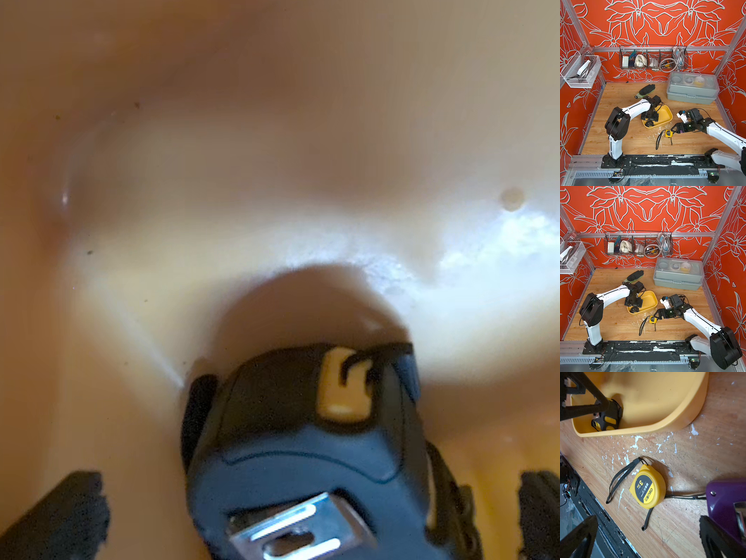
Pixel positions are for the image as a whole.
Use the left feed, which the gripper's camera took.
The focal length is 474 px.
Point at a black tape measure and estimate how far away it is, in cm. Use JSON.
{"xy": [303, 423], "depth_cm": 10.8}
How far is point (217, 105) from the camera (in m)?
0.112
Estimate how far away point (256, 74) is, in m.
0.109
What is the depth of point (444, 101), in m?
0.109
